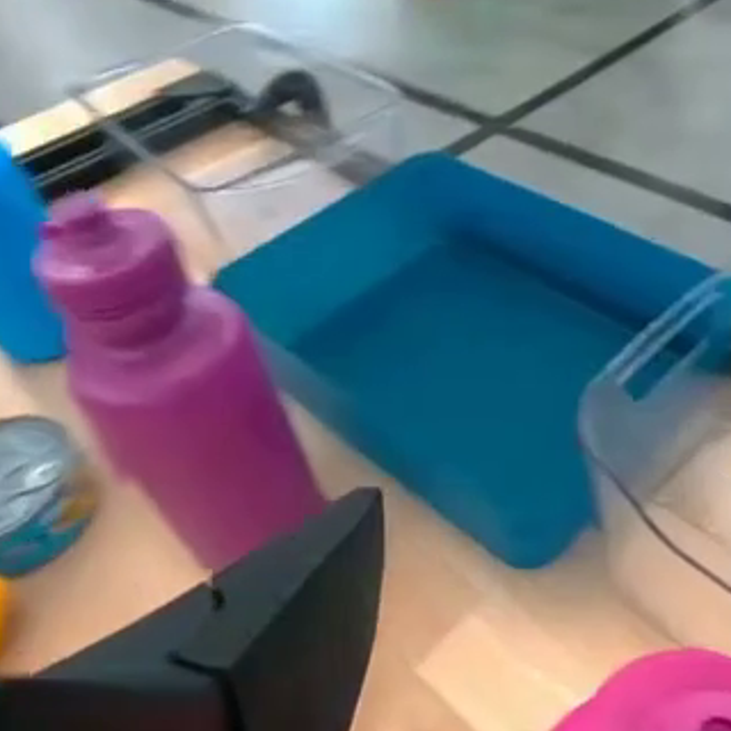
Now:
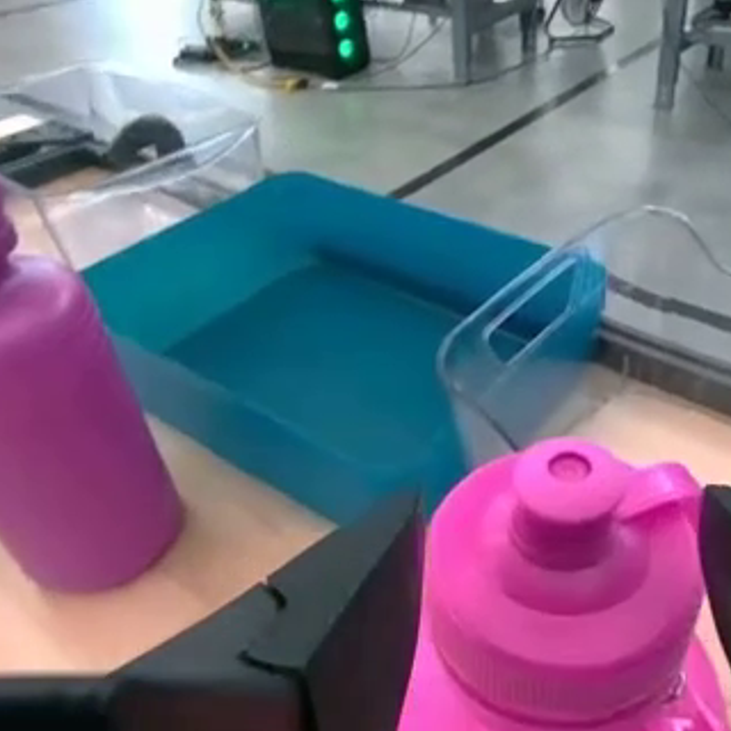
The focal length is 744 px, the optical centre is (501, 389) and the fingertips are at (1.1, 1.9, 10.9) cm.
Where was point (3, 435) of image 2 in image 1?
[179, 457]
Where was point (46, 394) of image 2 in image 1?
[212, 420]
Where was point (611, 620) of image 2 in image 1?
out of view
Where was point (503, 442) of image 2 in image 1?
[626, 501]
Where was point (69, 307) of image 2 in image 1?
[233, 343]
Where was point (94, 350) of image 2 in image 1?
[251, 375]
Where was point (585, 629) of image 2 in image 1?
out of view
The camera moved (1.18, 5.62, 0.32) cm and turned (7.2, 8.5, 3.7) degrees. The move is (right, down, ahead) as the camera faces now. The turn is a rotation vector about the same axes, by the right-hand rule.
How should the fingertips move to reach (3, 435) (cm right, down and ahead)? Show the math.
Same point in image 1: (179, 457)
Lens distortion: small
Without the rotation = (179, 457) rotated by (-7.2, -8.5, -3.7) degrees = (37, 589)
Parallax in y = 589 − 435 = 154 px
Pixels from centre = 589 − 389 = 200 px
Depth = (focal length × move down − pixels from centre × move ahead) ÷ parallax = (744 × 5.62 − 200 × 0.32) ÷ 154 = (4181.28 − 64) ÷ 154 = 4117.28 ÷ 154 = 26.7 cm
Right of the camera ≈ -18.0 cm
Down from the camera ≈ 1.7 cm
From the fingertips = (right, down, depth) − fingertips = (-18.0, 1.7, 26.7) − (1.1, 1.9, 10.9) = (-19.1, -0.2, 15.8) cm
Would the fingertips close on that exact spot? no
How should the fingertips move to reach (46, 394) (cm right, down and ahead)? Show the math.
Same point in image 1: (212, 420)
Lens distortion: small
Without the rotation = (212, 420) rotated by (-7.2, -8.5, -3.7) degrees = (76, 545)
Parallax in y = 545 − 394 = 151 px
Pixels from centre = 545 − 389 = 156 px
Depth = (focal length × move down − pixels from centre × move ahead) ÷ parallax = (744 × 5.62 − 156 × 0.32) ÷ 151 = (4181.28 − 49.92) ÷ 151 = 4131.36 ÷ 151 = 27.4 cm
Right of the camera = (x − centre x) × depth ÷ focal length = (46 − 501) × 27.4 ÷ 744 = -16.8 cm
Down from the camera = (y − centre y) × depth ÷ focal length = (394 − 389) × 27.4 ÷ 744 = 0.2 cm
From the fingertips = (right, down, depth) − fingertips = (-16.8, 0.2, 27.4) − (1.1, 1.9, 10.9) = (-17.9, -1.7, 16.5) cm
Would the fingertips close on that exact spot? no
